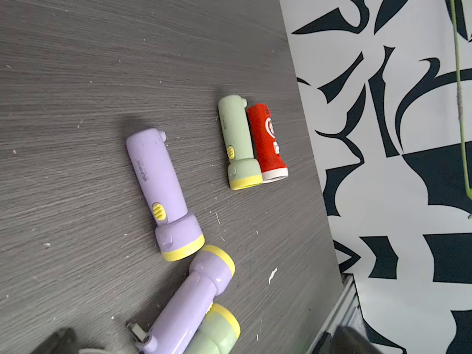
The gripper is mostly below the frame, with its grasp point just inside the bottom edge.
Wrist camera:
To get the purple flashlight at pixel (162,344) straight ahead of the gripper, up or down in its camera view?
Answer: Down in the wrist-cam view.
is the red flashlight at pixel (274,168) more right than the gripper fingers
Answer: Yes
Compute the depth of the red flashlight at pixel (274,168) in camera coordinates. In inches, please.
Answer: Roughly 16.8 inches from the viewpoint.
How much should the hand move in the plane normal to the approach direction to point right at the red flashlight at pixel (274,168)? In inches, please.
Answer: It's 4.4 inches to the right and 3.3 inches down in the gripper's frame.
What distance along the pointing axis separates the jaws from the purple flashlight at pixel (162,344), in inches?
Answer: 3.9 inches along the approach axis.
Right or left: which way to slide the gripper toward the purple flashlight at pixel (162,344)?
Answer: For the purple flashlight at pixel (162,344), it's left.
